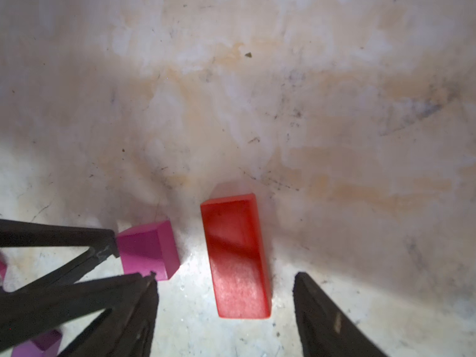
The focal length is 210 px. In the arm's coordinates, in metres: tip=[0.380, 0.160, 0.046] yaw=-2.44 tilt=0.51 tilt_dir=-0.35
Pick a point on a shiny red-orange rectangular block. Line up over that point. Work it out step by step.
Shiny red-orange rectangular block: at (235, 257)
Where the gripper would land: (232, 272)
Offset right in the picture ≈ 0.001 m
Offset up in the picture ≈ 0.008 m
Picture right, in the arm's axes = (cos(yaw), sin(yaw)) = (cos(-2.44), sin(-2.44)) = (-0.764, -0.645)
Picture up, in the arm's axes = (-sin(yaw), cos(yaw)) = (0.645, -0.764)
Move = offset right × picture right + offset up × picture up = 0.001 × (-0.764, -0.645) + 0.008 × (0.645, -0.764) = (0.004, -0.007) m
Goal = tip + move = (0.380, 0.160) + (0.004, -0.007) = (0.384, 0.153) m
Length of the move = √(0.004² + (-0.007)²) = 0.008 m
Already lined up (within 0.02 m)? 0.008 < 0.02, so yes
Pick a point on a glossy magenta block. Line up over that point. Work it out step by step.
Glossy magenta block: at (147, 250)
Where the gripper would land: (232, 272)
Offset right in the picture ≈ -0.052 m
Offset up in the picture ≈ 0.005 m
Picture right, in the arm's axes = (cos(yaw), sin(yaw)) = (cos(-2.44), sin(-2.44)) = (-0.764, -0.645)
Picture up, in the arm's axes = (-sin(yaw), cos(yaw)) = (0.645, -0.764)
Move = offset right × picture right + offset up × picture up = -0.052 × (-0.764, -0.645) + 0.005 × (0.645, -0.764) = (0.043, 0.030) m
Goal = tip + move = (0.380, 0.160) + (0.043, 0.030) = (0.423, 0.190) m
Length of the move = √(0.043² + 0.030²) = 0.052 m
Already lined up (within 0.02 m)? 0.052 ≥ 0.02, so no
